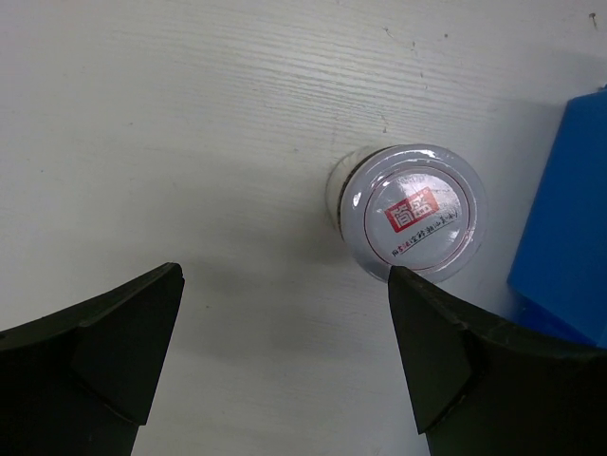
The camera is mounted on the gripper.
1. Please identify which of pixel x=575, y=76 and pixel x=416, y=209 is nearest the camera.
Pixel x=416, y=209
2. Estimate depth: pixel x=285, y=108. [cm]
23.6 centimetres
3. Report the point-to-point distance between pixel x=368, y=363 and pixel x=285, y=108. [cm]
18.7 centimetres
